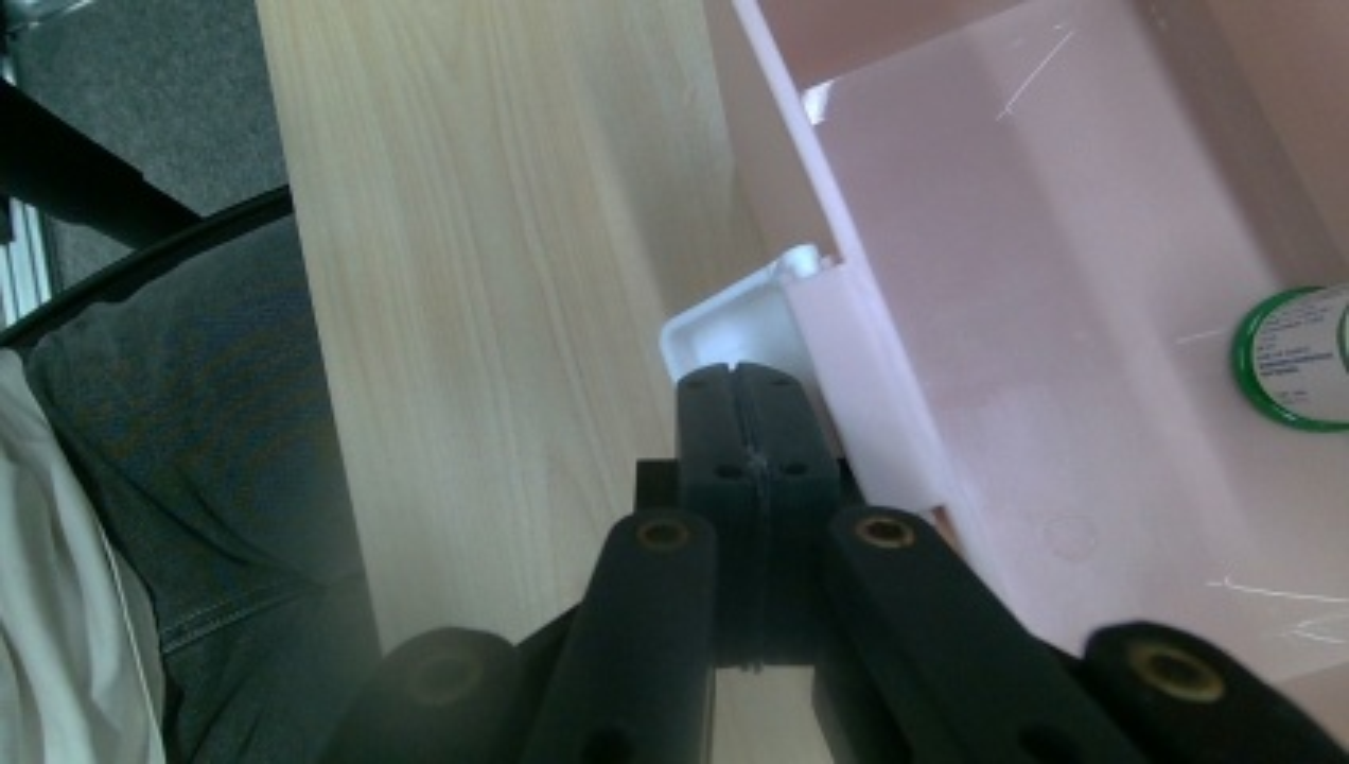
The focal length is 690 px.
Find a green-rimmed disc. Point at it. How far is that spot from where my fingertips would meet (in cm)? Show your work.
Where the fingertips would meet: pixel (728, 421), depth ≈ 11.2 cm
Green-rimmed disc: pixel (1296, 361), depth ≈ 18.0 cm
Ahead = object depth − fingertip depth = 18.0 − 11.2 = 6.8 cm
Right of the fingertips ≈ 15.4 cm
Down from the fingertips ≈ -1.2 cm
Distance = √(ahead² + right² + down²) = √(6.8² + 15.4² + (-1.2)²) = 16.9 cm
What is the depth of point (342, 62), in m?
0.254
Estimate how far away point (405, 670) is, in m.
0.057
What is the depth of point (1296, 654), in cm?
18.5
